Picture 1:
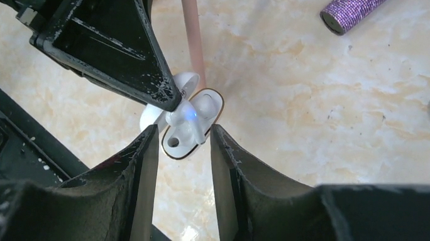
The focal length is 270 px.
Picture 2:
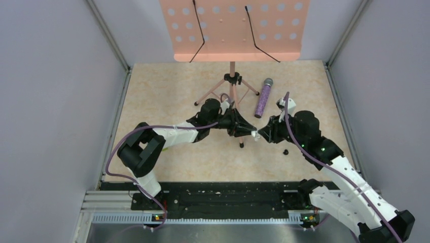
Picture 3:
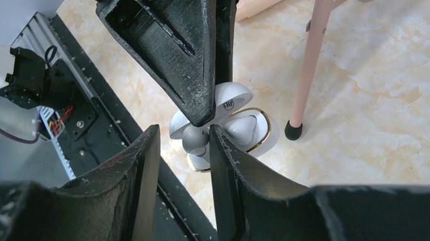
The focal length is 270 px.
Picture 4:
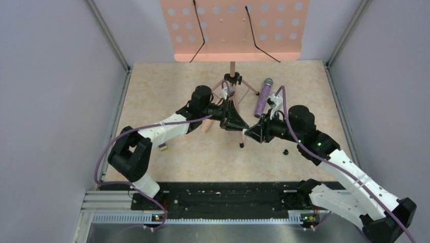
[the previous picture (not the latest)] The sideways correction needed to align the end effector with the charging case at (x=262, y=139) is 1.6 inches to the right.
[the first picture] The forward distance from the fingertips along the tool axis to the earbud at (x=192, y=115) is 0.7 inches.
